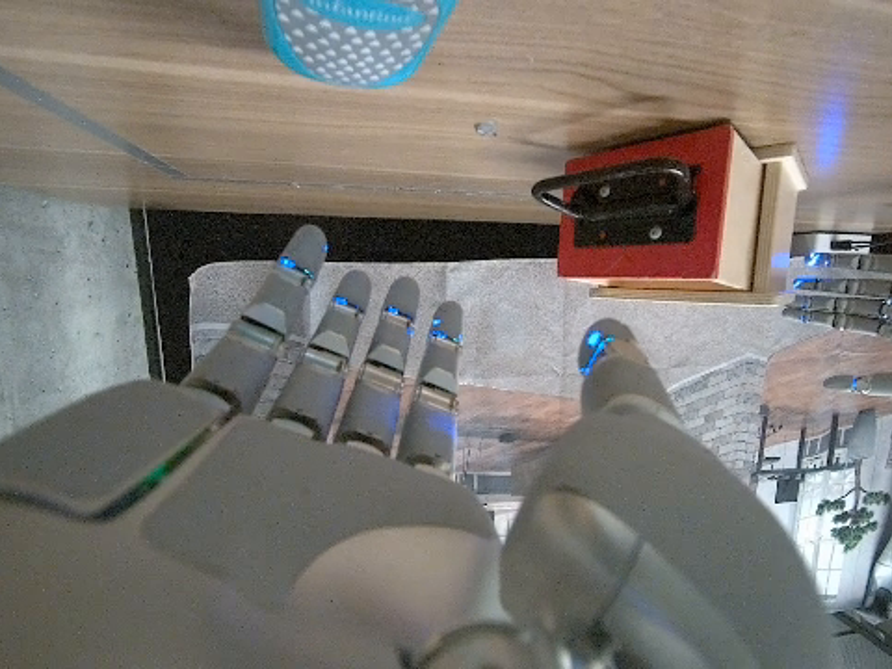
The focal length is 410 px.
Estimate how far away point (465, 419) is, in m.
0.75
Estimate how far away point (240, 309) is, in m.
0.67
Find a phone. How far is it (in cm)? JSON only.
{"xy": [359, 38], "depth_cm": 11.1}
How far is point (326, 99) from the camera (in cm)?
23.5
